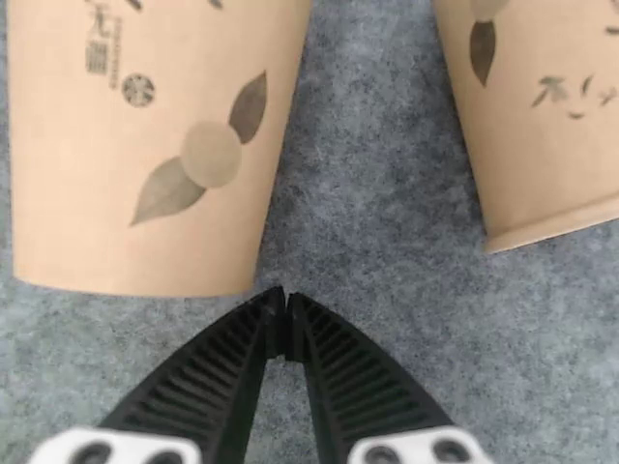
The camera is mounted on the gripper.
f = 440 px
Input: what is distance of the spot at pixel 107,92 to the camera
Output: It's about 8.2 cm away.
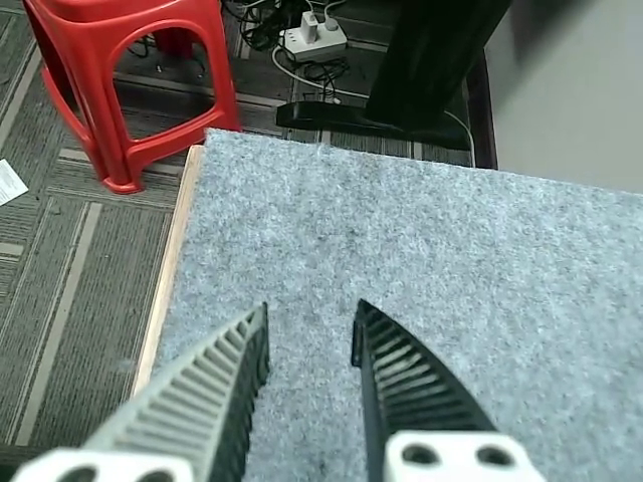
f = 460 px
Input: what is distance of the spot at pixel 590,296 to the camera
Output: It's about 22.3 cm away.
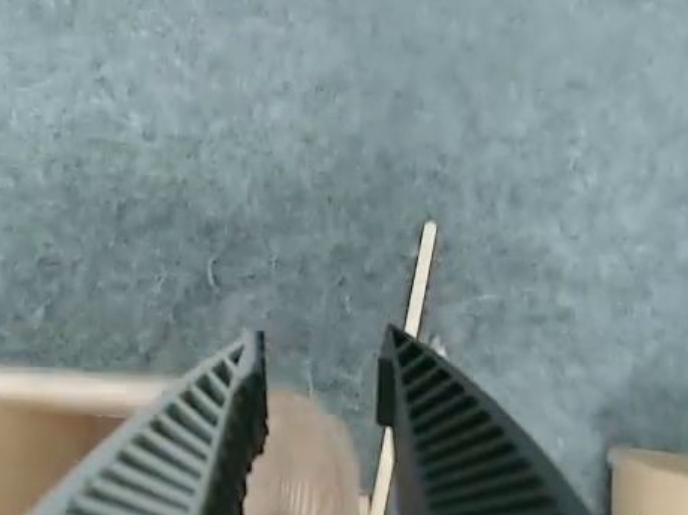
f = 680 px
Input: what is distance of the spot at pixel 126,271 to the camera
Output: It's about 25.8 cm away.
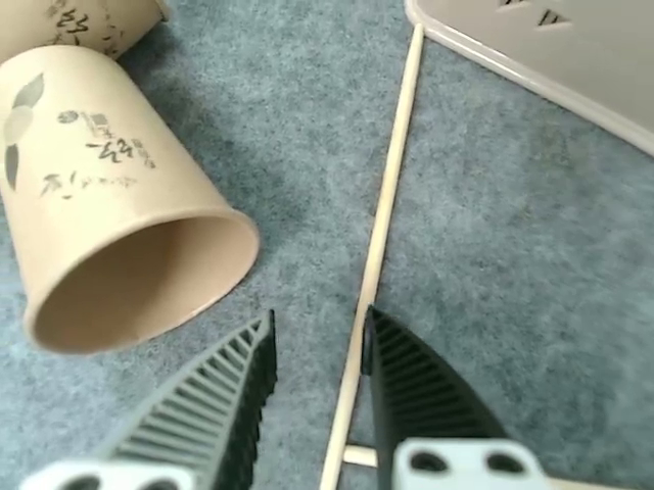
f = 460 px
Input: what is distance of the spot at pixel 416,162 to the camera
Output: It's about 15.9 cm away.
